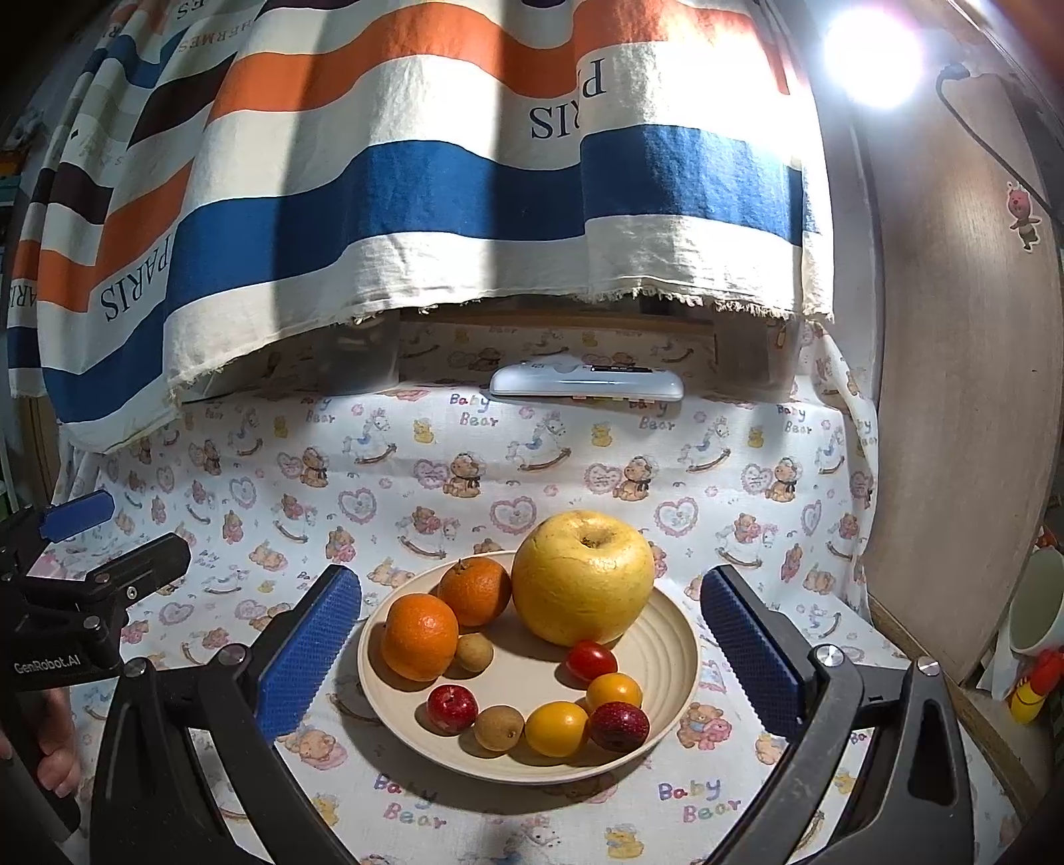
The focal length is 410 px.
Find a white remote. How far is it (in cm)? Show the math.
Location: (559, 376)
Endpoints: (493, 375), (682, 382)
Apparent size = sqrt((682 - 493)^2 + (382 - 375)^2) = 189 px
Actual size ≈ 13.6 cm
Distance = focal length * actual size / apparent size = 410 * 13.6 / 189 = 29.5 cm
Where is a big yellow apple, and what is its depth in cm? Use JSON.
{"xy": [582, 577], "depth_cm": 21.1}
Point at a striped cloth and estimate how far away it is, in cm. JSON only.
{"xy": [253, 175], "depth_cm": 18.2}
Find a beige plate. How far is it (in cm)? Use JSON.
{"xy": [656, 650], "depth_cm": 22.3}
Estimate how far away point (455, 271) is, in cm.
24.5
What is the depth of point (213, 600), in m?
0.240
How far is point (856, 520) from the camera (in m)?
0.289
